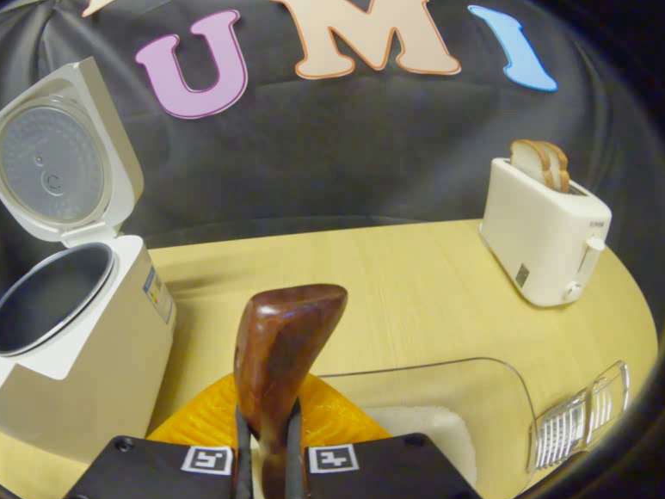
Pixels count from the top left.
measured distance the spot at [323, 146] to the dark wooden spoon at [282, 331] (centimeters) ... 56
the dark wooden spoon at [282, 331]-the wooden table at [406, 289] closer to camera ... dark wooden spoon
the wooden table at [406, 289]–the spot at [419, 256] distance (centimeters) ... 9
farther from camera (the spot at [323, 146] vs the spot at [81, 209]) ... spot at [323, 146]
